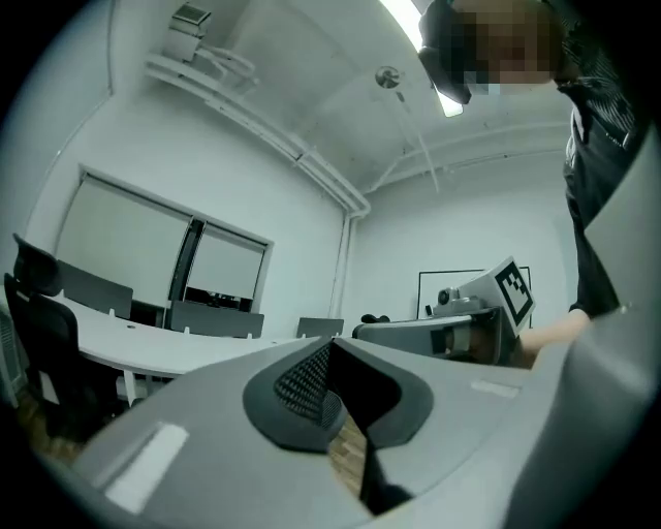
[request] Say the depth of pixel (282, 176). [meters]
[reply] Approximately 1.83 m.
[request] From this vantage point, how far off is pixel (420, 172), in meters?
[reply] About 2.14 m from the camera.
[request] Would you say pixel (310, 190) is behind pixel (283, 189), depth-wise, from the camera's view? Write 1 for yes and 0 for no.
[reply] 1
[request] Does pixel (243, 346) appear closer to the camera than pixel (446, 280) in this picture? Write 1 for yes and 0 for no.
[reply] 1
